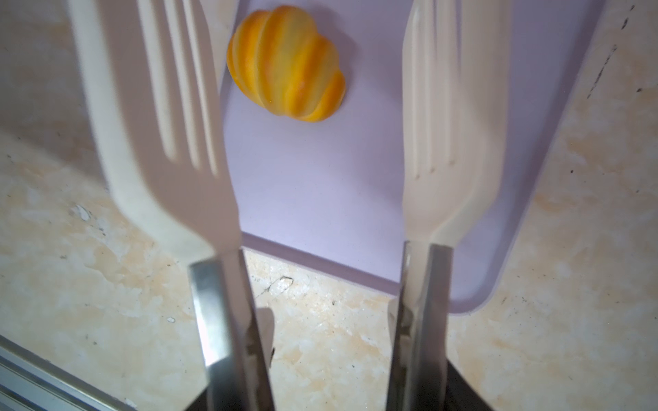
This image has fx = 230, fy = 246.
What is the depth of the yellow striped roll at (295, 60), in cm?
16.2
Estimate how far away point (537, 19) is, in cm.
18.0
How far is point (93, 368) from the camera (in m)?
0.24
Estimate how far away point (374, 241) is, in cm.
20.7
